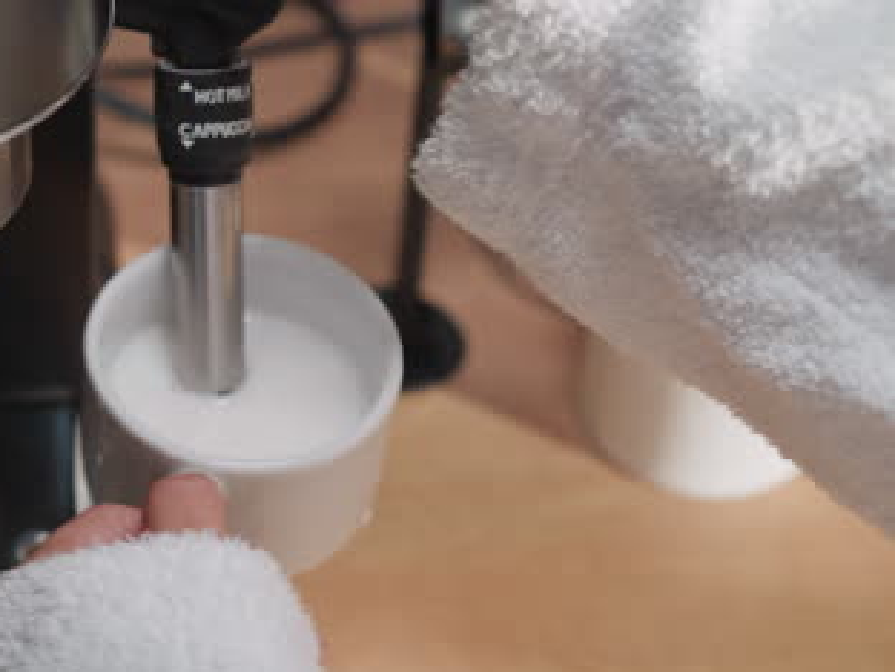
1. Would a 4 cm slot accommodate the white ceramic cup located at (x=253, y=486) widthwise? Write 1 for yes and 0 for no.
0
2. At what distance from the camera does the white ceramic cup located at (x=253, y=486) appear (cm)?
The white ceramic cup located at (x=253, y=486) sits about 60.9 cm away.
